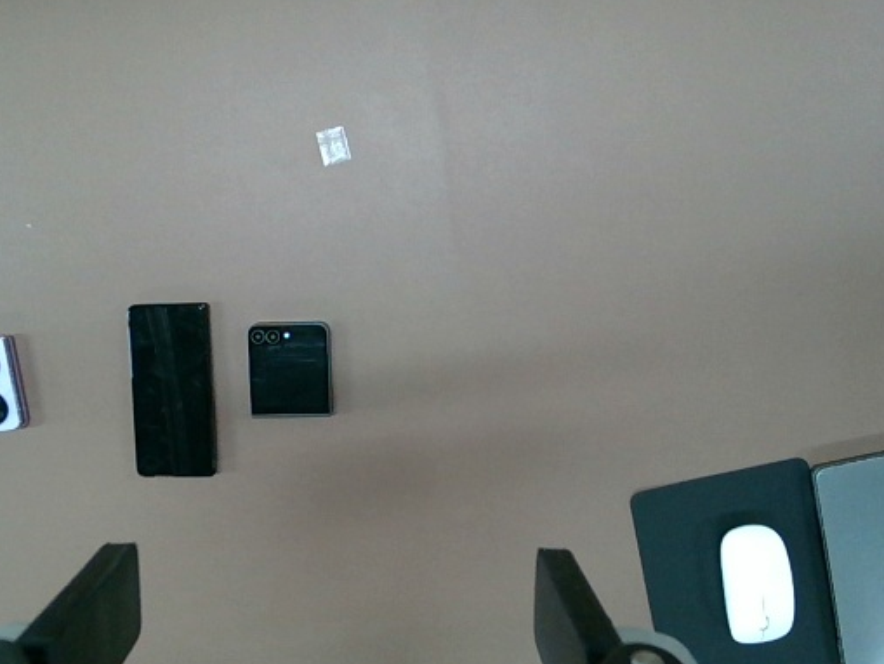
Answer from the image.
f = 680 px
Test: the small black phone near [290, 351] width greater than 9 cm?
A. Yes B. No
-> B. No
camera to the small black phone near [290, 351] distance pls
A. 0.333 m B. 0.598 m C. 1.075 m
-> B. 0.598 m
